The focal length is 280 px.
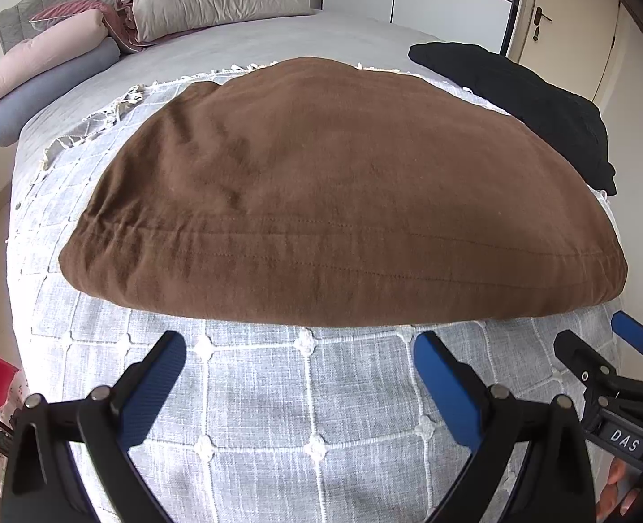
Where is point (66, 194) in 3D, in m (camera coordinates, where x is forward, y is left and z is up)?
(0.247, 0.345, 0.093)

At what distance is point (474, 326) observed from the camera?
8.09 inches

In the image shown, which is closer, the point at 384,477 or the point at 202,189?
the point at 384,477

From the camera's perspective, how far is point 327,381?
176 mm

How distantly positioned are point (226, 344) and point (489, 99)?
721 mm

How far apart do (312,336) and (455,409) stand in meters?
0.13

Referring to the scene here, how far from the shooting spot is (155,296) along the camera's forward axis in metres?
0.16

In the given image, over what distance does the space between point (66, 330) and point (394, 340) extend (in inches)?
11.42

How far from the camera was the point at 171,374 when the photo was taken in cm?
9.2

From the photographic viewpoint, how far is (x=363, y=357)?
18.7cm

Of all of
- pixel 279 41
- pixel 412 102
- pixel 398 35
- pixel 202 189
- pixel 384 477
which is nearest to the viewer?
pixel 384 477

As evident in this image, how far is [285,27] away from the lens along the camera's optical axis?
804 mm

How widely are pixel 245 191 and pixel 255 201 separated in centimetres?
1.6

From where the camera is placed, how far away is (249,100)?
0.27 m

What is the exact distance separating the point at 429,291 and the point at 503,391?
0.331 feet

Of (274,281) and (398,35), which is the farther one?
(398,35)

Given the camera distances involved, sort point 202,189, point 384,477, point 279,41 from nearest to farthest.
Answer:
point 384,477, point 202,189, point 279,41

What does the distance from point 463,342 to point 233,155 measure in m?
0.25

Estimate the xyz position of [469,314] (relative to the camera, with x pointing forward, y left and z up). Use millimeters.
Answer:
(174, -106, -37)

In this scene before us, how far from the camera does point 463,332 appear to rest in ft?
0.66

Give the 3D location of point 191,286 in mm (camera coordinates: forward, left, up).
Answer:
(159, 81, -16)

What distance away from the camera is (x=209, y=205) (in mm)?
187

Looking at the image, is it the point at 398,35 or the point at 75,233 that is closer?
the point at 75,233
